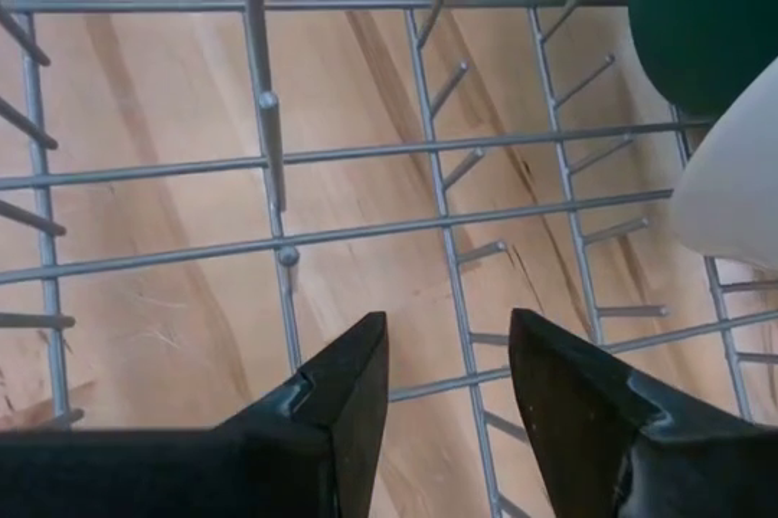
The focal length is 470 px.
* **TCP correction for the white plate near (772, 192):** Right 89 mm, up 28 mm
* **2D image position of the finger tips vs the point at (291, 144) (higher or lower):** Lower
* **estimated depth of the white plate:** 128 mm
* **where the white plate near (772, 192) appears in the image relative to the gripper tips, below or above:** Above
